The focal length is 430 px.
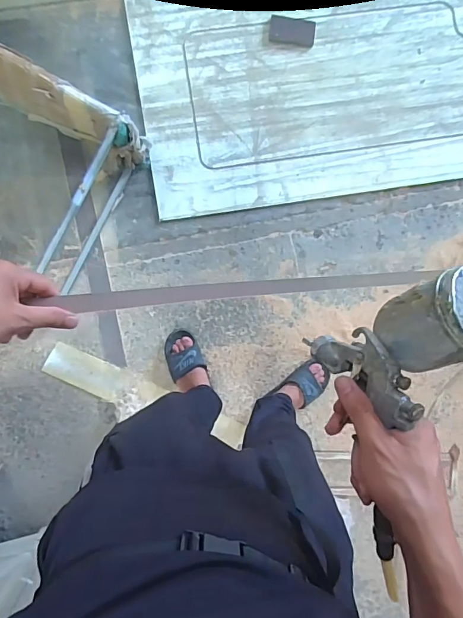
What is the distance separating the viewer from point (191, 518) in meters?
0.414

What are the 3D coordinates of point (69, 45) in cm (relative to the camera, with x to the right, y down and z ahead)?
(-49.5, -80.3, 131.9)

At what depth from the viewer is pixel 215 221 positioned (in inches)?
54.05

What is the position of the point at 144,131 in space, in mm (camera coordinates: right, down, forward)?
(-269, -547, 1335)

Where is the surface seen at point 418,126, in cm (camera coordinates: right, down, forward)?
(60.4, -59.1, 140.0)

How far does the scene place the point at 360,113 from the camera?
4.564 feet

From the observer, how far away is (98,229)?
4.387ft

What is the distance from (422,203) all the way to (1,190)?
134.9 cm

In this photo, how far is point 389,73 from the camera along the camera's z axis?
4.542 feet

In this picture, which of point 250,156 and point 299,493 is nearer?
point 299,493

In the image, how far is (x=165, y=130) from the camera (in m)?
1.326

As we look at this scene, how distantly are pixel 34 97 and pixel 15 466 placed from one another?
1.101 m

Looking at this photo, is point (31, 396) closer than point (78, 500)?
No

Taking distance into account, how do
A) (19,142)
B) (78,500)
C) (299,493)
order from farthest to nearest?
(19,142), (299,493), (78,500)

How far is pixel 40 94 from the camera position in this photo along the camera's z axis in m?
1.041

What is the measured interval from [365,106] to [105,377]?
3.945 feet

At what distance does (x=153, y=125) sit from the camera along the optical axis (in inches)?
52.19

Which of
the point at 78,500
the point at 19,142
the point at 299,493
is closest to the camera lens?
the point at 78,500

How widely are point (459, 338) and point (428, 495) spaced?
0.418ft

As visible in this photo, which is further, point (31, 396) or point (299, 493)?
point (31, 396)

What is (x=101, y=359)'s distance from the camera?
4.488 ft

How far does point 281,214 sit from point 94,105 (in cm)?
62.9

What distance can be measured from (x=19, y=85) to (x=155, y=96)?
40.4 centimetres
